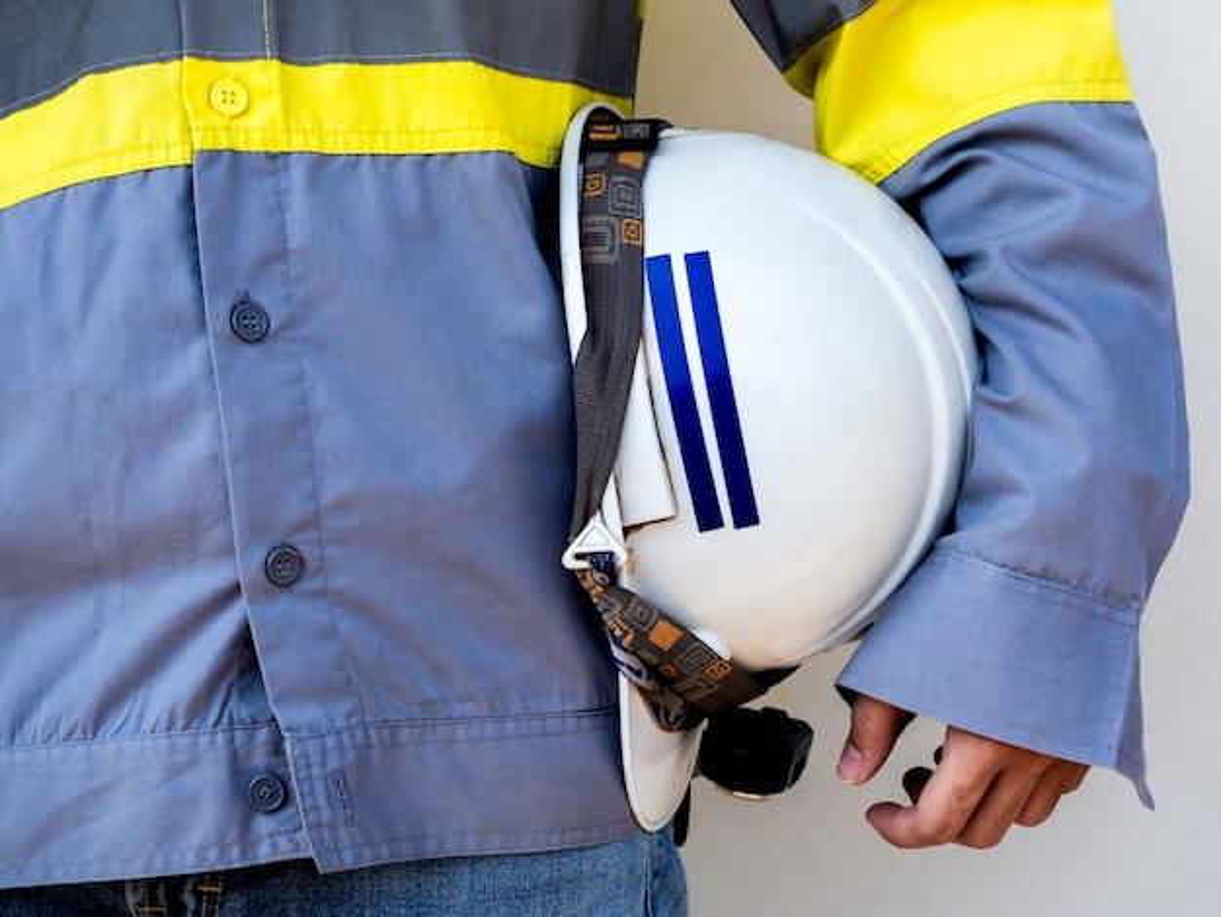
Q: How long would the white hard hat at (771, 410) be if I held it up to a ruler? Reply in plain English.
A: From one end to the other, the white hard hat at (771, 410) is roughly 26.5 cm.
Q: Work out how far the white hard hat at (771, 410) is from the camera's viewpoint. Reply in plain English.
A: The camera depth at the white hard hat at (771, 410) is 92.1 cm.
